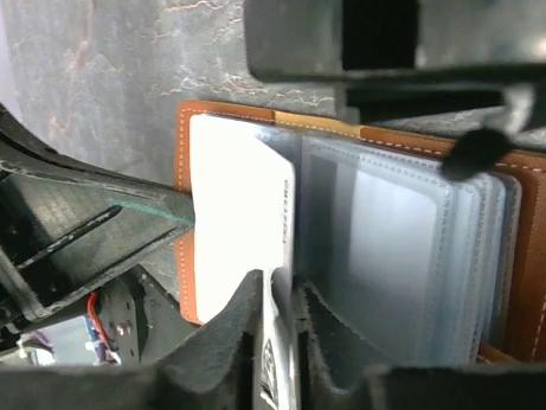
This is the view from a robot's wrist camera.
which nearer the surface at [531, 341] or the surface at [39, 281]	The surface at [531, 341]
which nearer the surface at [513, 210] or the surface at [100, 148]	The surface at [513, 210]
which nearer the surface at [56, 8] or the surface at [18, 106]	The surface at [56, 8]
sensor-to-surface at [390, 143] distance	13 centimeters
